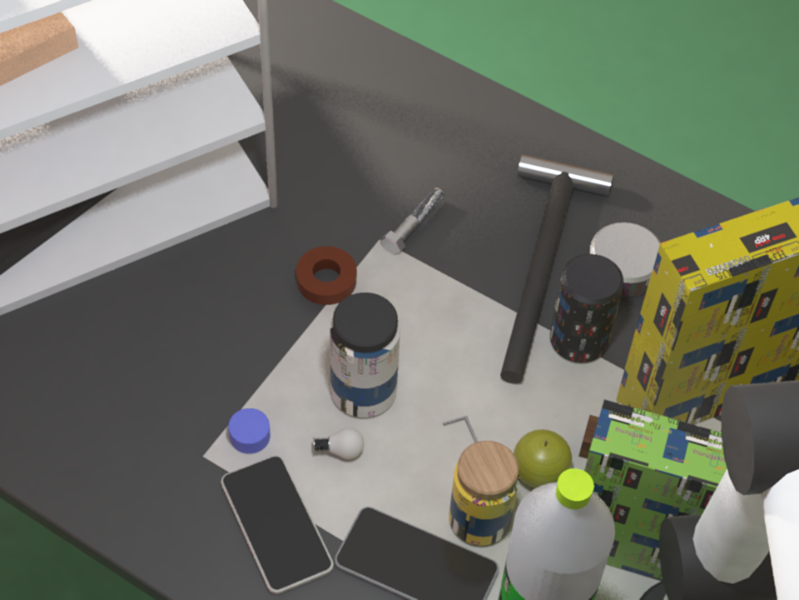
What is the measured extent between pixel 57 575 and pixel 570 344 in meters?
1.090

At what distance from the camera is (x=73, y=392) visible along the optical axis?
1706mm

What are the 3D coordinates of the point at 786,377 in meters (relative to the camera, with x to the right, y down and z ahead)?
(0.419, 0.084, 1.706)

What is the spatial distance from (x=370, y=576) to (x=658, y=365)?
0.358 m

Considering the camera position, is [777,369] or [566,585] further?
[777,369]

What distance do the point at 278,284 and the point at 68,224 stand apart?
0.831 ft

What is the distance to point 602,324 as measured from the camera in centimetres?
168.4

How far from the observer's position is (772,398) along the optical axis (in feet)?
3.795

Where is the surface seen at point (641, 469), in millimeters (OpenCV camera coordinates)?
(221, 155, 1440)

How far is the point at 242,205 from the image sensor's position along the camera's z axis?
183.9 centimetres

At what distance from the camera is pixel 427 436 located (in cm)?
168.8

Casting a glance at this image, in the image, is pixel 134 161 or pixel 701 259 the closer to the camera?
pixel 701 259

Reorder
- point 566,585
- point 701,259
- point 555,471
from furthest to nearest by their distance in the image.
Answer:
point 555,471 > point 701,259 > point 566,585

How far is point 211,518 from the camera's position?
1.625 m

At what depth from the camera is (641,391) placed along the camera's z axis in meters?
1.643

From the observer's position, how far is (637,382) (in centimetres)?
164.5

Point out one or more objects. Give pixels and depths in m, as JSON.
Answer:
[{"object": "cylinder", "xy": [249, 431], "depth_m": 1.658}]

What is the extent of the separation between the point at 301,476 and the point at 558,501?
0.413m
